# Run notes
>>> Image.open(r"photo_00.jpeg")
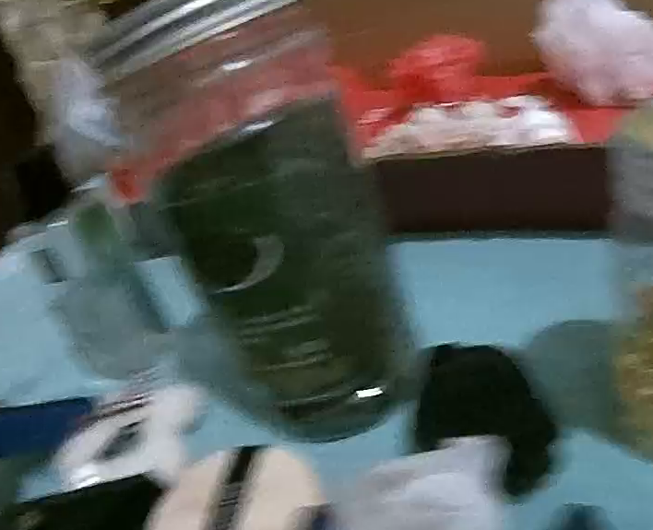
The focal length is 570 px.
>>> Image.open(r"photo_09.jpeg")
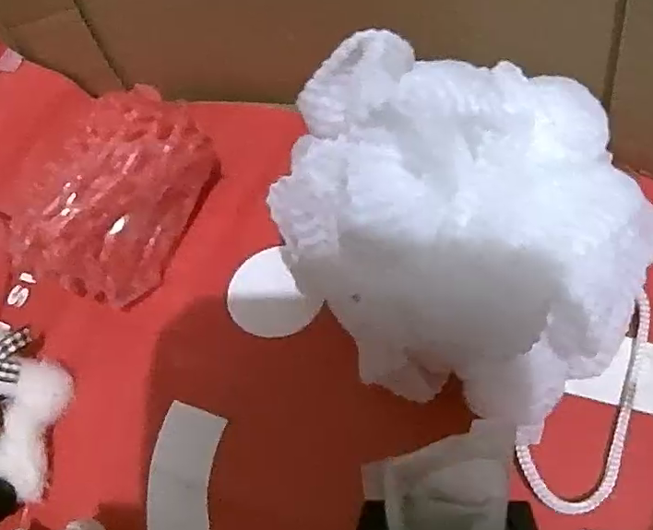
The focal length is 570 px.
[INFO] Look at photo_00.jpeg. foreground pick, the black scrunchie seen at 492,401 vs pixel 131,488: black scrunchie seen at 492,401
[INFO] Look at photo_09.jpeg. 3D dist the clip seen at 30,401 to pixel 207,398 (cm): 6.1
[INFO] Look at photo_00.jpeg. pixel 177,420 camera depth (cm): 18.2
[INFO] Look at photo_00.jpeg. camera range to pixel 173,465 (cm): 16.8
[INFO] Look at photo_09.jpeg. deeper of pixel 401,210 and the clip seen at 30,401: clip seen at 30,401
